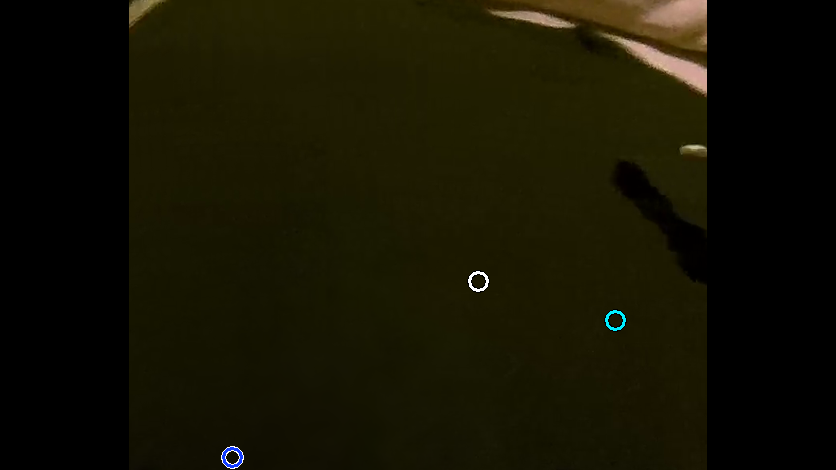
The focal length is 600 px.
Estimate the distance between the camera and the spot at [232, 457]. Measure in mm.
about 182 millimetres
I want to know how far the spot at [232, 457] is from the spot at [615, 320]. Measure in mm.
about 196 millimetres
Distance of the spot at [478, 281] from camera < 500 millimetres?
yes
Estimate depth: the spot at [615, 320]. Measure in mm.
about 286 millimetres
